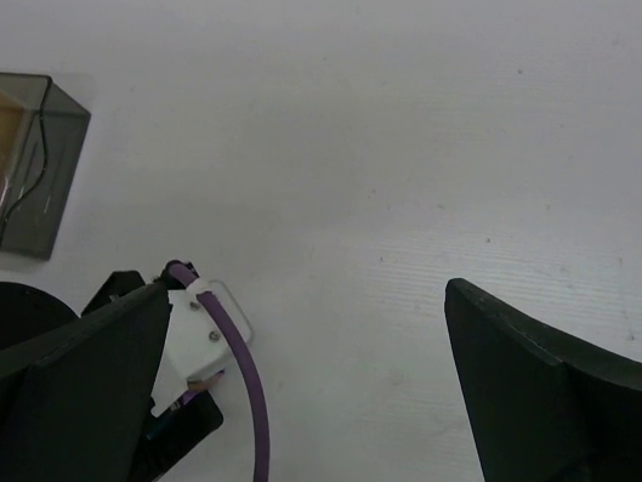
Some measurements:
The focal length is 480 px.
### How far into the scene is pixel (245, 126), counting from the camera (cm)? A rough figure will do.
44

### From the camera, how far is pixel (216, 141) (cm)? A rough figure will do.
44

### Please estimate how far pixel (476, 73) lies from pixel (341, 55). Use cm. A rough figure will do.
12

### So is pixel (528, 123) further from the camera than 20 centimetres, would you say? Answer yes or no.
yes

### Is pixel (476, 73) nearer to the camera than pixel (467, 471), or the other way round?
pixel (467, 471)

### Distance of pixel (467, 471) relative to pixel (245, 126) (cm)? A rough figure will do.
34

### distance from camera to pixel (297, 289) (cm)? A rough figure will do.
40

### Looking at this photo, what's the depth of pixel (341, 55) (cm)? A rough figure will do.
44

